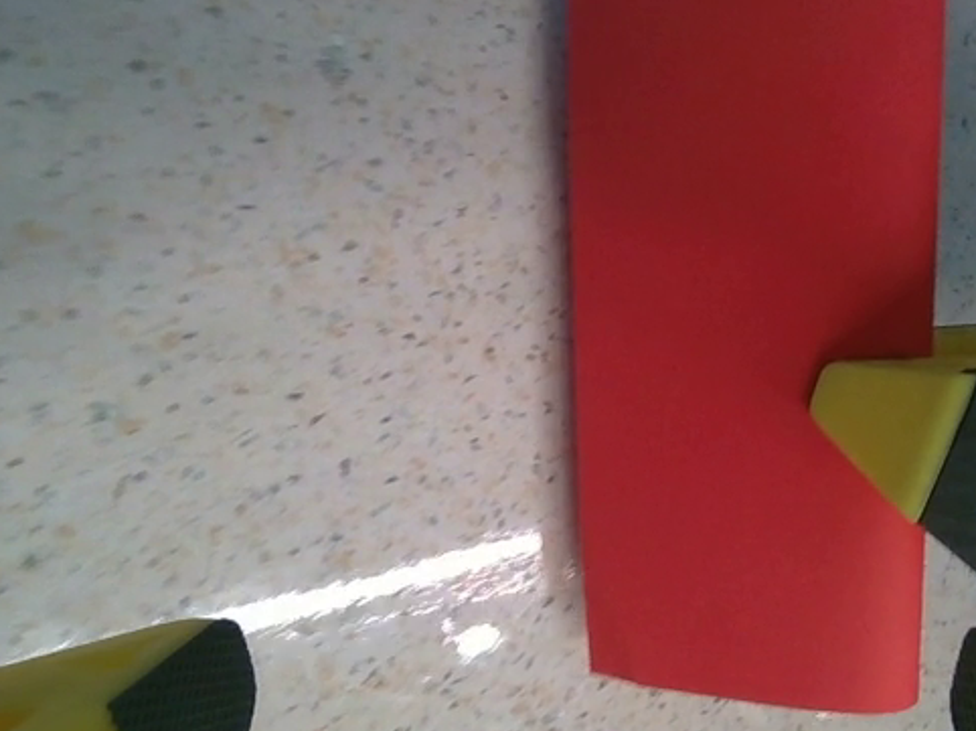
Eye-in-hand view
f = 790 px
In this image, the red paper at pixel (758, 77) sits on the gripper's right.
